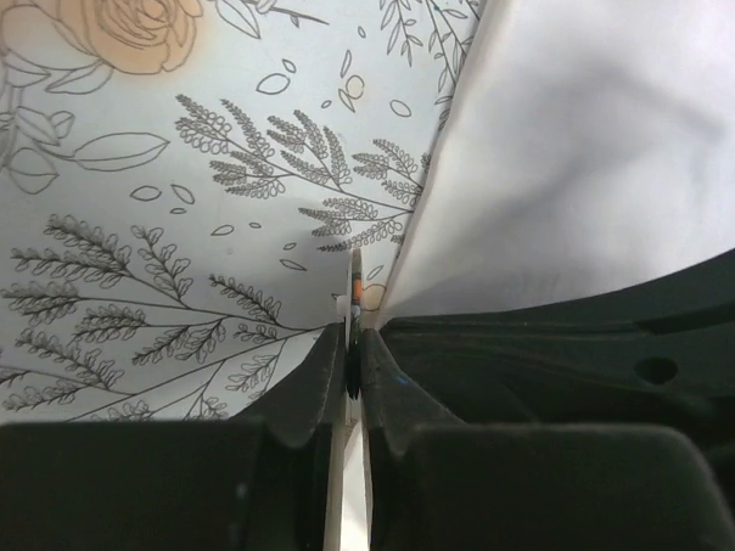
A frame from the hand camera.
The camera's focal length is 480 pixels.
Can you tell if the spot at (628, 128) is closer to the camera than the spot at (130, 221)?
nope
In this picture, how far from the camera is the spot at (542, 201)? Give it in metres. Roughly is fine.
about 0.19 m
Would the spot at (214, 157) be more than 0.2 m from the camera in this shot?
nope
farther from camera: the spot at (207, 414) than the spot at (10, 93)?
yep
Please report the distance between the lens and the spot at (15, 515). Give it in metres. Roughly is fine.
about 0.03 m
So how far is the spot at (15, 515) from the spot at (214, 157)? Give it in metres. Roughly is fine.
about 0.10 m
